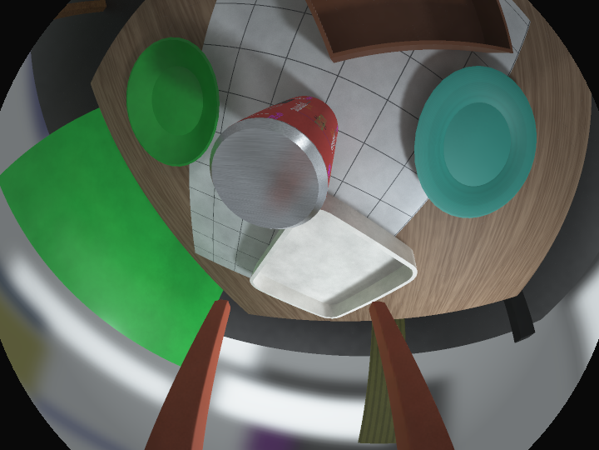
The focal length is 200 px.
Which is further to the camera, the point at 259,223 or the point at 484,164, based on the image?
the point at 484,164

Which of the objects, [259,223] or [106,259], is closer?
[259,223]

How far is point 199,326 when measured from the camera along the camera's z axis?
1.843 ft

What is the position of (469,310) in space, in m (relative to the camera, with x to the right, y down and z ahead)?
(2.148, 1.077, 1.702)

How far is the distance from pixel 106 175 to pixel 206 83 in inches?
16.99

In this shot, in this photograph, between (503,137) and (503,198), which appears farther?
(503,198)

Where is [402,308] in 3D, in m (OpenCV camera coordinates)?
(0.230, 0.187, 0.378)

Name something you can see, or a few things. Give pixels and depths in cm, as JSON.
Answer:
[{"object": "plate", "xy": [474, 142], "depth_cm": 14.0}, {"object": "tray", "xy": [334, 262], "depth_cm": 31.0}, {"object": "can", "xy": [276, 162], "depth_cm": 8.7}]

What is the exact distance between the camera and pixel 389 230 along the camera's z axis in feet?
0.81

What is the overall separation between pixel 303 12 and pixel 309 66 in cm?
5.8

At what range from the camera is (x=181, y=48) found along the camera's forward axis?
0.12 metres

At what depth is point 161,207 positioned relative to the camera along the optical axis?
323 mm

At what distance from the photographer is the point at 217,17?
0.11 m

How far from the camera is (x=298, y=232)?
28.2 centimetres

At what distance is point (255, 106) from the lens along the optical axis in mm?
179

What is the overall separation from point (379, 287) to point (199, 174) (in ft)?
1.10

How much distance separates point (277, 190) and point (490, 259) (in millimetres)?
384

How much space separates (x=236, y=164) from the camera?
9.1 centimetres
